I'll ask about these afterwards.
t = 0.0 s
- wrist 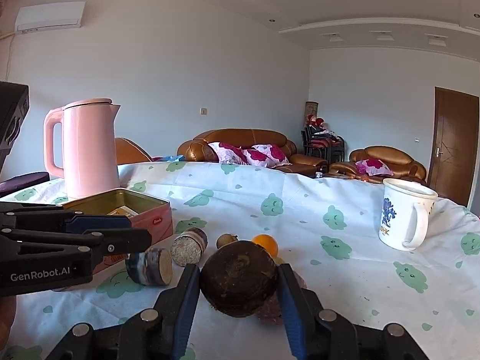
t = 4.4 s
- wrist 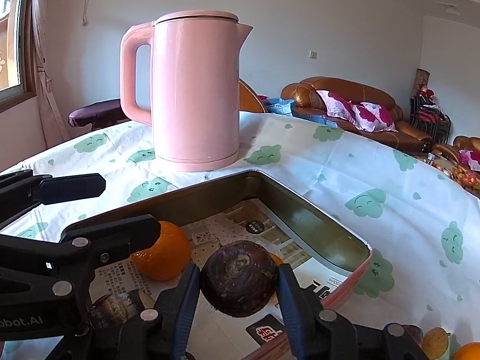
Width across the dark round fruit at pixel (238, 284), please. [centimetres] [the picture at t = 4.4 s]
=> Around 3.8cm across.
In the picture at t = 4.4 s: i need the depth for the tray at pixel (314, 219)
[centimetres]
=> Roughly 19.6cm from the viewpoint.
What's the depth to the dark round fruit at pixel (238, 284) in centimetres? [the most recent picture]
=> Roughly 10.5cm.
